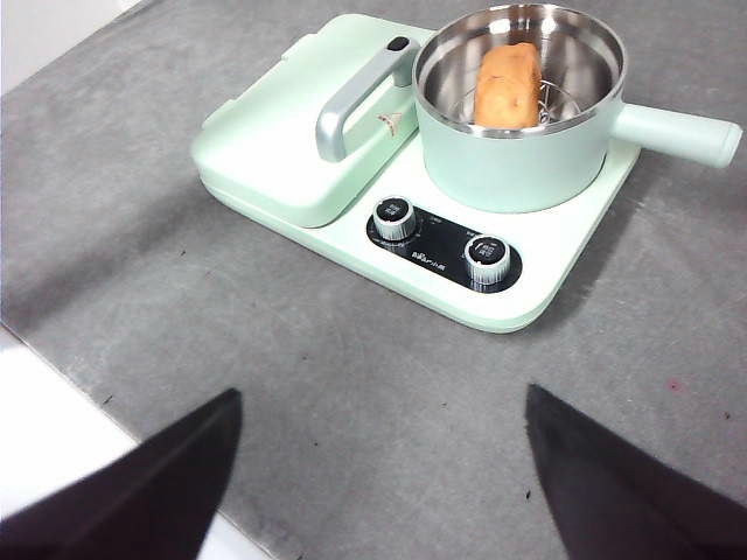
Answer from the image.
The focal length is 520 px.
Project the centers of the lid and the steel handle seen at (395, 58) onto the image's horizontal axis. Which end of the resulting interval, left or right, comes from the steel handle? right
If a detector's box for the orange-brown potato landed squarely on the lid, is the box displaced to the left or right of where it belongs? left
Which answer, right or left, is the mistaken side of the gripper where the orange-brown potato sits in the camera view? left
